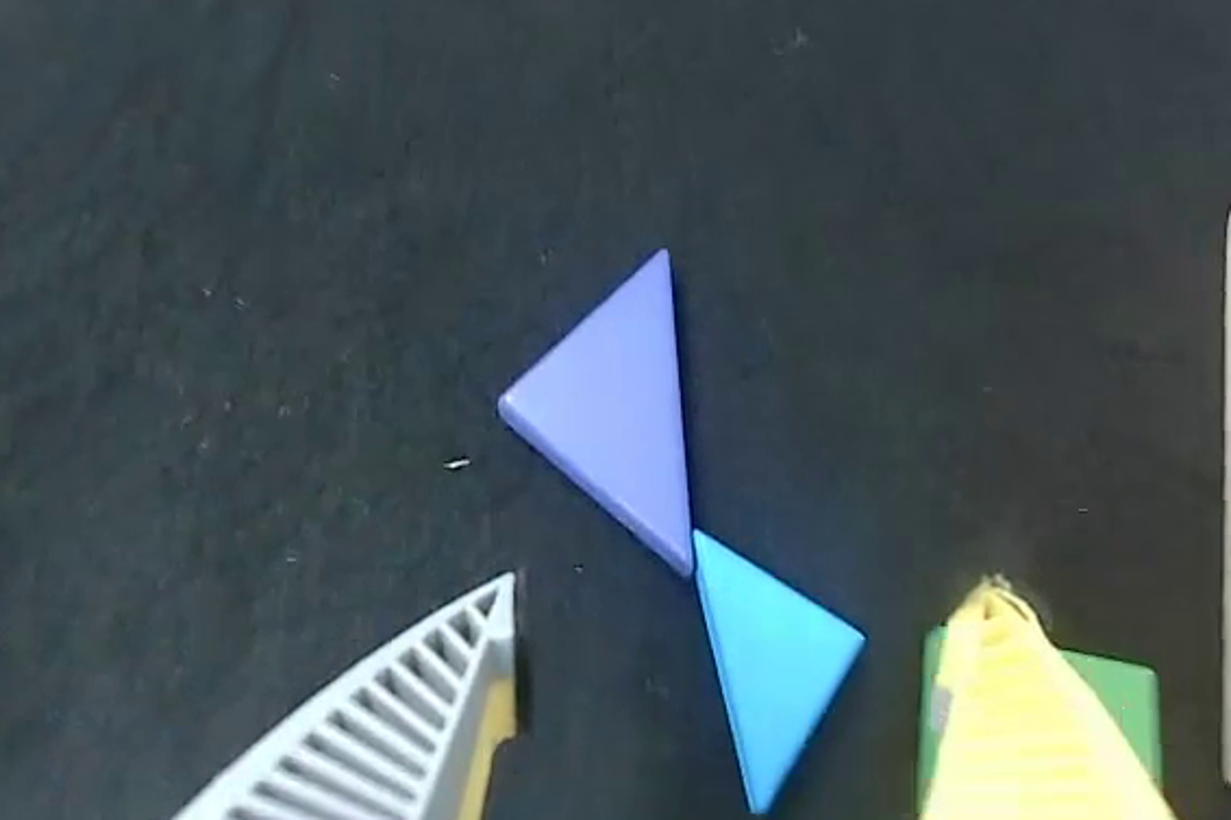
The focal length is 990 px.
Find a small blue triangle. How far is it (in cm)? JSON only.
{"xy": [775, 660], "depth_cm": 17.1}
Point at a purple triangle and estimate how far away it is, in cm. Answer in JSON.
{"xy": [614, 405], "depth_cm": 19.0}
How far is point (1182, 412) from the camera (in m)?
0.193
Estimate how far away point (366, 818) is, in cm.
9.0
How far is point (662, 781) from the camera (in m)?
0.170
